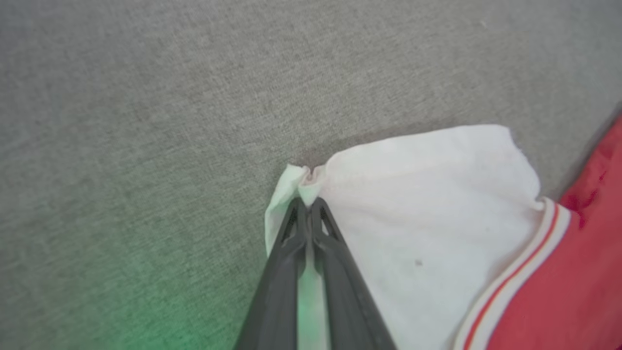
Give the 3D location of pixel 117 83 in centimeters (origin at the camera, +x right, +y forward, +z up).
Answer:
(-8.6, 10.5, 3.6)

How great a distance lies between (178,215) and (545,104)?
0.24m

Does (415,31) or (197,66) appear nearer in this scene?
(197,66)

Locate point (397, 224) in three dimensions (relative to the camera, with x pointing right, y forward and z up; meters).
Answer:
(0.045, 0.120, -0.030)

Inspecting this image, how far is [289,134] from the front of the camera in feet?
0.39

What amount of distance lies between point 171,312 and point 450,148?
6.12 inches

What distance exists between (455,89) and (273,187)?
126mm

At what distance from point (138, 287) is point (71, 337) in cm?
3.1

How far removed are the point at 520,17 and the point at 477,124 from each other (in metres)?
0.11

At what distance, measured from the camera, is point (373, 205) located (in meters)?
0.12

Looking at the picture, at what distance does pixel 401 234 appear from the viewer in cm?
12.0

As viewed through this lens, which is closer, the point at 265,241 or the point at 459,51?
the point at 265,241

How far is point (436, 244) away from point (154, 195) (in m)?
0.14

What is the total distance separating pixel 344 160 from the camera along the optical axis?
0.384 ft

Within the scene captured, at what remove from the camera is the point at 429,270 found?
12.1cm

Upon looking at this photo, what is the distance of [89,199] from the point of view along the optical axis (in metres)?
0.10

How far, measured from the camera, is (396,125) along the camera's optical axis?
13.3 cm

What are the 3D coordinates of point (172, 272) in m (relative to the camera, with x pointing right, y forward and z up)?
(-0.057, 0.099, -0.045)

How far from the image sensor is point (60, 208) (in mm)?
93

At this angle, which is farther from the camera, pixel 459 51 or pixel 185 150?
pixel 459 51

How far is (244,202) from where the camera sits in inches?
4.29
